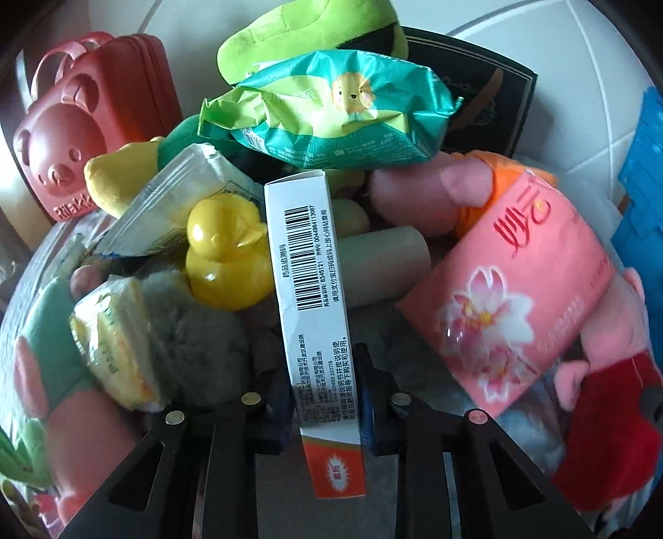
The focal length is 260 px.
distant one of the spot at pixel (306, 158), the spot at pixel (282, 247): the spot at pixel (306, 158)
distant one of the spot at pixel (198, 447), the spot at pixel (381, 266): the spot at pixel (381, 266)
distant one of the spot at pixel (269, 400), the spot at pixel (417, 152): the spot at pixel (417, 152)
